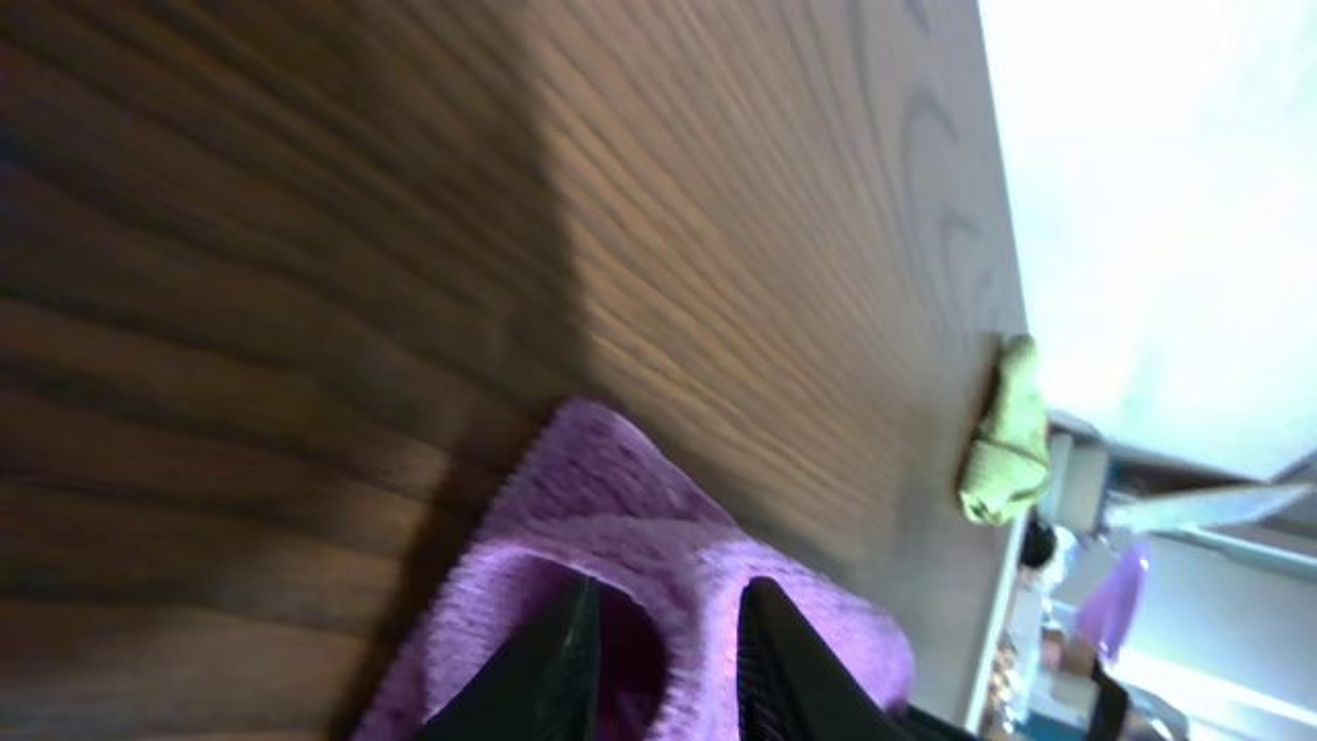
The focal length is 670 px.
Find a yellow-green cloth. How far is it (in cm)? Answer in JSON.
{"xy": [1003, 476], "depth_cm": 56.6}
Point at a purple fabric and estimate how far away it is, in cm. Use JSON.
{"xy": [601, 513], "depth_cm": 14.5}
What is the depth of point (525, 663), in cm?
6.7
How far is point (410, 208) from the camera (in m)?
0.103
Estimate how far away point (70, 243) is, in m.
0.071
